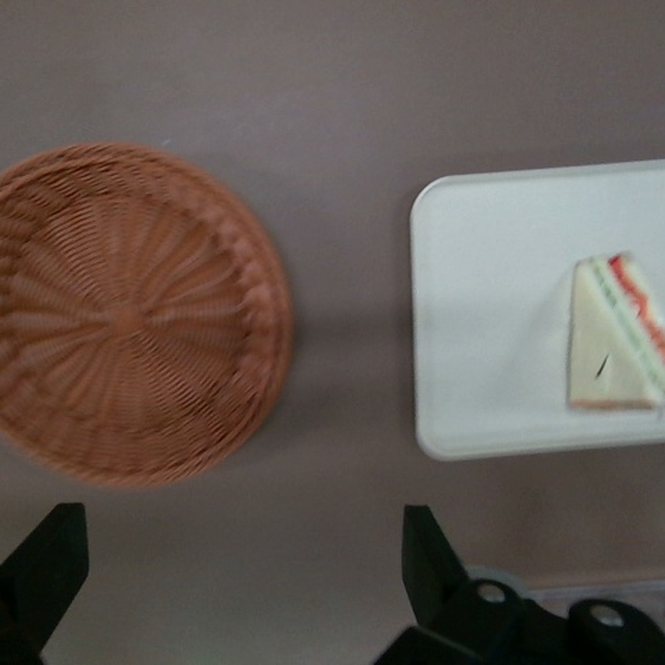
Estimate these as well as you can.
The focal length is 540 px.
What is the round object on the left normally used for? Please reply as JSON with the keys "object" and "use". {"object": "wicker basket", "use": "holding or serving items such as bread or fruit"}
How far to the side of the end effector does the reddish-brown wicker basket at (112, 312) lie, in cm? Left by 15 cm
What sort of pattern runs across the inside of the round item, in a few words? Woven ribs radiating from the center
Do the fingers need to come up or go down in the wrist cam's view to aim at the reddish-brown wicker basket at (112, 312)? Up
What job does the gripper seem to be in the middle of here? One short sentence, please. It may be getting ready to move the food wedge between the two containers, though it isn't holding anything yet.
Where do I need to move, side to side and up and down, to be pointing at the tray at (493, 305), in cm? Right by 21 cm; up by 3 cm
